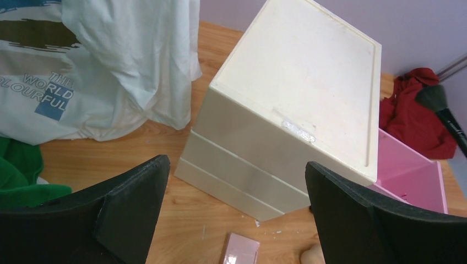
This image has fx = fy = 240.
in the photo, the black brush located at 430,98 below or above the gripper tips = Above
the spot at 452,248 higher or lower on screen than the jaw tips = Lower
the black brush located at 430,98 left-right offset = Right 0.279 metres
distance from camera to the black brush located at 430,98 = 0.344 metres
